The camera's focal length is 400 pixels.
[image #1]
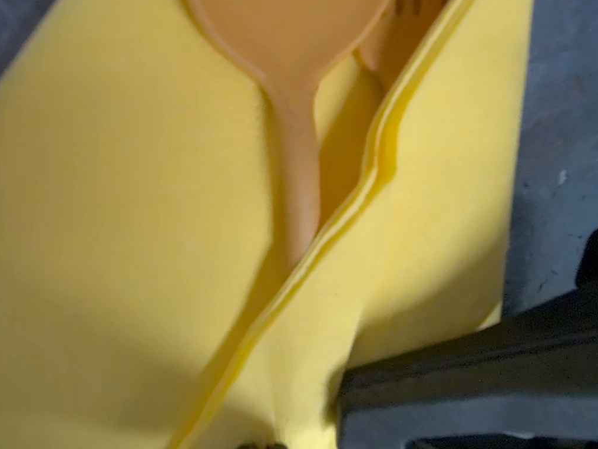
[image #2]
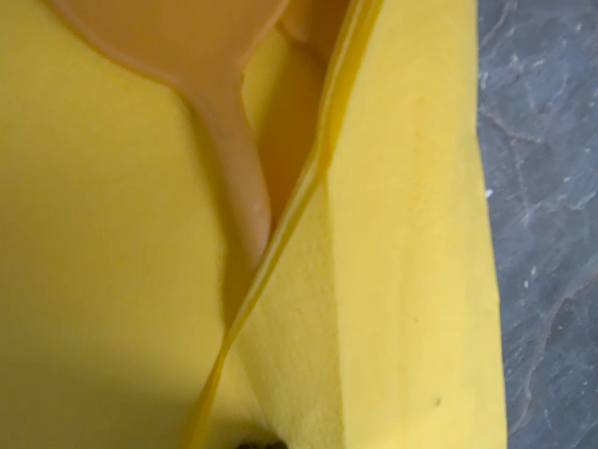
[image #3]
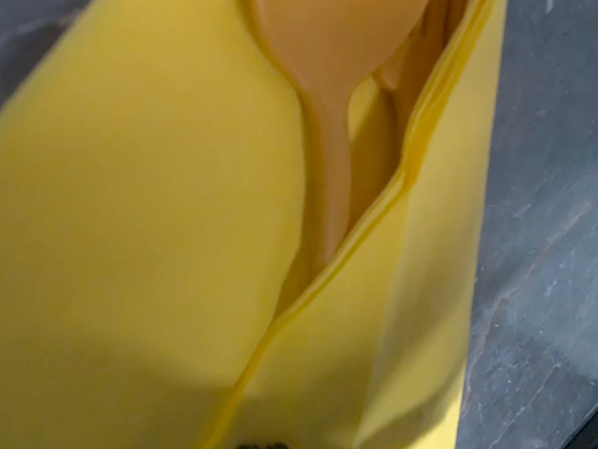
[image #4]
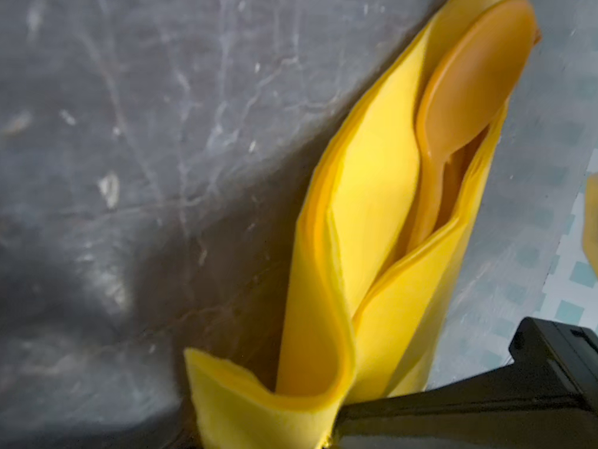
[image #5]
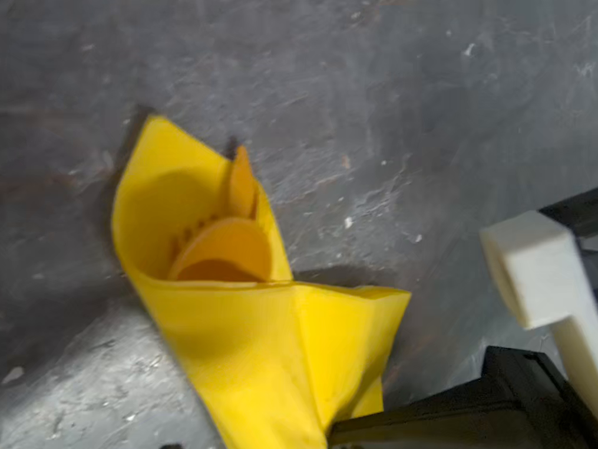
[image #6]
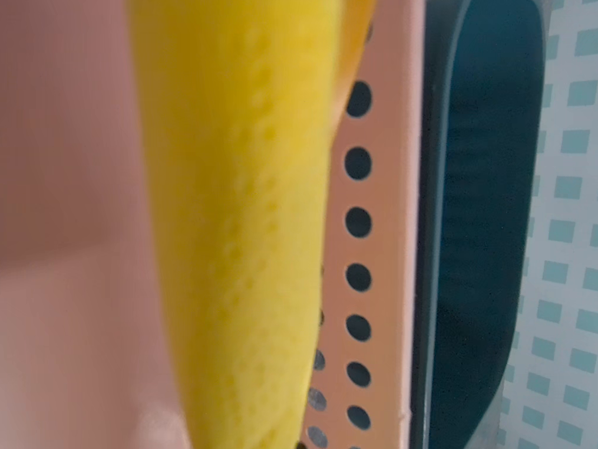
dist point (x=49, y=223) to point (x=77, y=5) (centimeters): 6
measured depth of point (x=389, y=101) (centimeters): 10
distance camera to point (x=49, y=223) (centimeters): 11
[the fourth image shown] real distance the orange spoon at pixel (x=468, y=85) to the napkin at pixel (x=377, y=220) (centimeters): 5
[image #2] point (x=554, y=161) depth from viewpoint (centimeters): 12
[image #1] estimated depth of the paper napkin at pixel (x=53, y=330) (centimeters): 7
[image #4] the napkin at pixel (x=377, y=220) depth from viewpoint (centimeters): 13
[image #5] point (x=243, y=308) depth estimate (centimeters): 12
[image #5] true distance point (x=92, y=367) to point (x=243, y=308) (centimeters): 5
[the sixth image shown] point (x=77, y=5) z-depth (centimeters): 11
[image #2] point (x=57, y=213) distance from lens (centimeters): 6
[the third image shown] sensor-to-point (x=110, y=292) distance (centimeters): 6
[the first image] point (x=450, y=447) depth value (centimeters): 10
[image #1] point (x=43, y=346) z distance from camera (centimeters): 7
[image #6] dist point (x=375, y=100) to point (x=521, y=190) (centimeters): 23
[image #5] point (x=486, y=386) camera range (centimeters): 18
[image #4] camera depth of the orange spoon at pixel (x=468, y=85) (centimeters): 13
